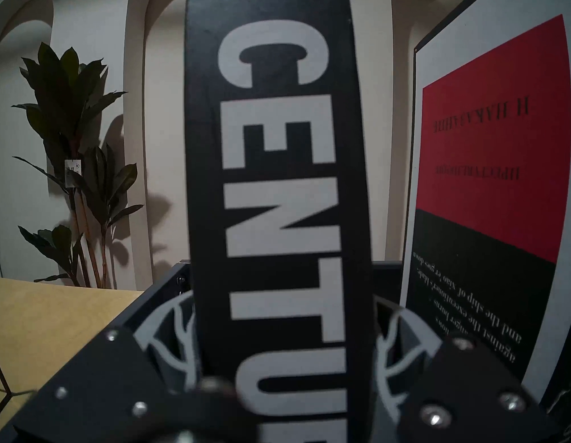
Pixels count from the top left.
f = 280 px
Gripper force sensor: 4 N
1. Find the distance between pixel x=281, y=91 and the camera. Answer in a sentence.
Along the camera's viewing axis, pixel x=281, y=91 is 0.07m out.
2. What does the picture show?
A gripper holds a black object with large pale lettering, with a leafy plant on the left and a red, black and white cover on the right.
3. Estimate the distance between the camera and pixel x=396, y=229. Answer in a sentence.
Looking through the camera, pixel x=396, y=229 is about 1.53m away.
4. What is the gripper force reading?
The gripper force sensor reads 4 N.
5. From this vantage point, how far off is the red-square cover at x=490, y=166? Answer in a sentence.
The scene depth at the red-square cover at x=490, y=166 is 0.12m.
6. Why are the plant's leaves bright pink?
They aren't pink; the plant's leaves are dark green.
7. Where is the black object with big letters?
Between the gripper's fingers
